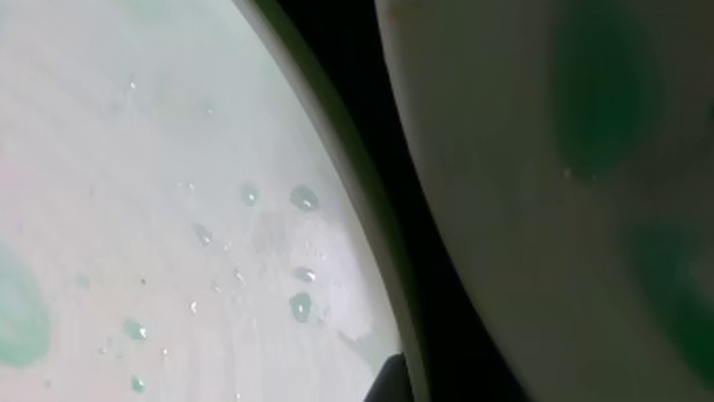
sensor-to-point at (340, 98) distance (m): 0.09
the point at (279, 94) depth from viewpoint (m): 0.09
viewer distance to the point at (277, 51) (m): 0.09
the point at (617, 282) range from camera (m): 0.08
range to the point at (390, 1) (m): 0.08
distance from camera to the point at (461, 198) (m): 0.09
